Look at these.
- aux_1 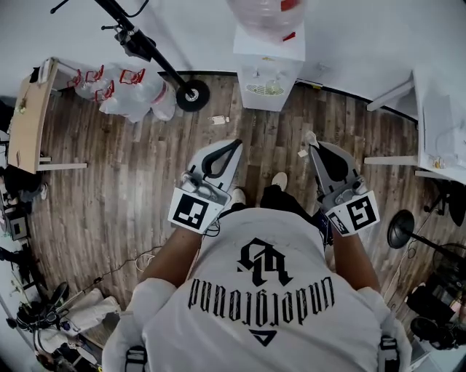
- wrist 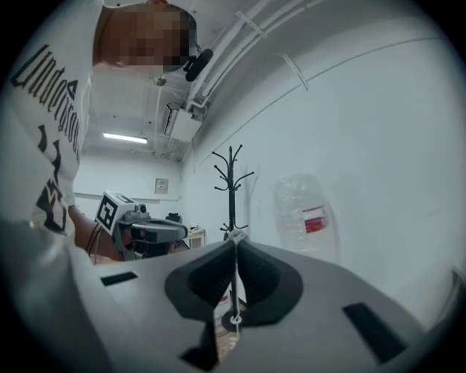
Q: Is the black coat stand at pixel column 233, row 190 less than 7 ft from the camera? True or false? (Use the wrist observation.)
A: True.
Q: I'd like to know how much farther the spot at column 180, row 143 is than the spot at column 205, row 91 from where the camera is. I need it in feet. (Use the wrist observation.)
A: 6.5 ft.
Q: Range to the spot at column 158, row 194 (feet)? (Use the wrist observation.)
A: 12.0 ft.
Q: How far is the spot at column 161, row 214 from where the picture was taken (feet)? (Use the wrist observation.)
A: 11.9 ft.
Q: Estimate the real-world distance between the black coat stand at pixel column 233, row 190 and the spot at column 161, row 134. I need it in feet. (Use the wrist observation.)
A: 10.5 ft.
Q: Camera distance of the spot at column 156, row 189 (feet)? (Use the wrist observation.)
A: 11.9 ft.
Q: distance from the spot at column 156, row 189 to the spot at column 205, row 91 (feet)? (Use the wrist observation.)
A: 11.9 ft.
